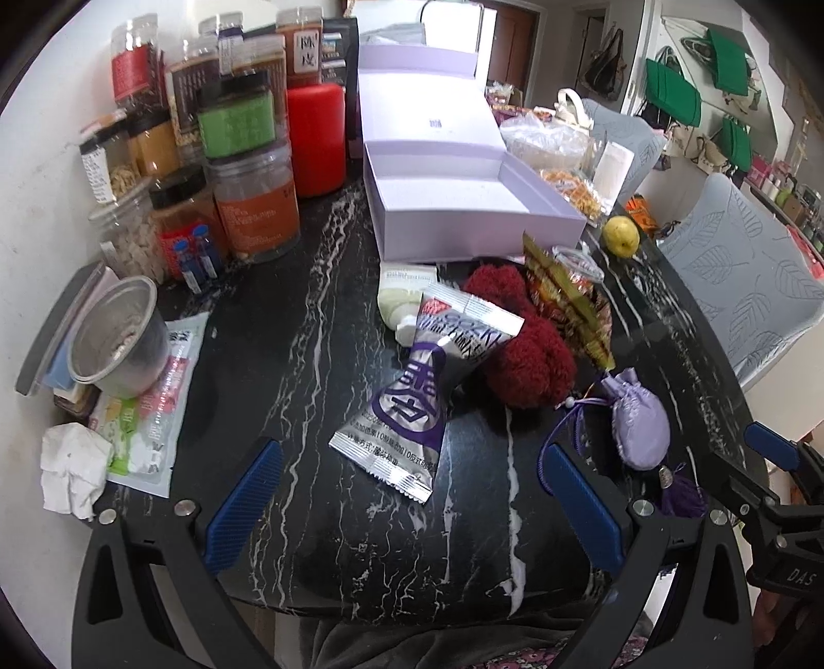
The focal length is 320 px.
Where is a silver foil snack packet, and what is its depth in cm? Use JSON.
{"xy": [396, 435], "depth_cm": 16.8}
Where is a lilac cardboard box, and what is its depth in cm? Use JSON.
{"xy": [447, 193], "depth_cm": 39.3}
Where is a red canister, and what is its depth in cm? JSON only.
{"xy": [315, 107], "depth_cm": 27.9}
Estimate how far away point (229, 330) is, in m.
0.232
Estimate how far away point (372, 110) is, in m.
0.383
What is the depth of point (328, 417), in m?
0.195
